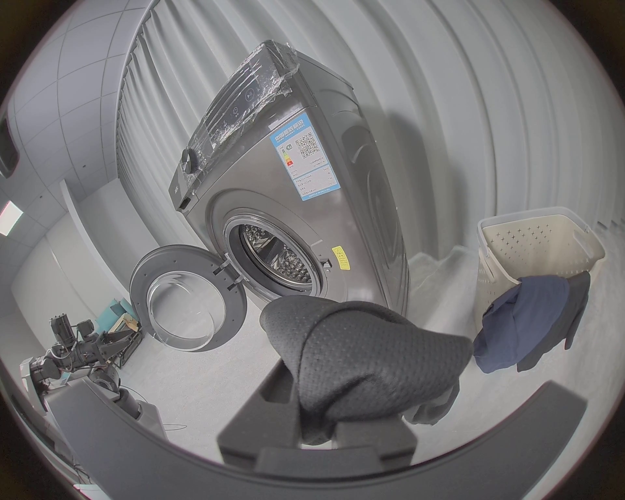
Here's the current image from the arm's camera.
Question: Using depth, how far is the point at (379, 127) from the point at (409, 222) in inches?
Answer: The segment joining the point at (379, 127) and the point at (409, 222) has a length of 18 inches.

Question: Based on this photo, what's the distance between the point at (375, 277) and the point at (345, 185) in inches?
Answer: Between the point at (375, 277) and the point at (345, 185), the distance is 7 inches.

Question: The point at (267, 228) or the point at (375, 277), farther from camera?
Answer: Out of the point at (267, 228) and the point at (375, 277), the one further from the camera is the point at (267, 228).

Question: Determine whether the point at (345, 185) is located at a distance greater than 5 inches from the camera.
Answer: Yes

Question: Would the point at (381, 228) be more than 8 inches from the camera in this shot?
Answer: Yes

Question: Distance, the point at (381, 227) to the point at (267, 228) in inches?
Answer: A straight line from the point at (381, 227) to the point at (267, 228) would be 10 inches long.

Question: Camera-to-point at (409, 222) range in inches?
Answer: The picture puts the point at (409, 222) at a depth of 30 inches.

Question: Checking: how far is the point at (381, 227) from my camera right now in inches?
Answer: Looking through the camera, the point at (381, 227) is about 13 inches away.

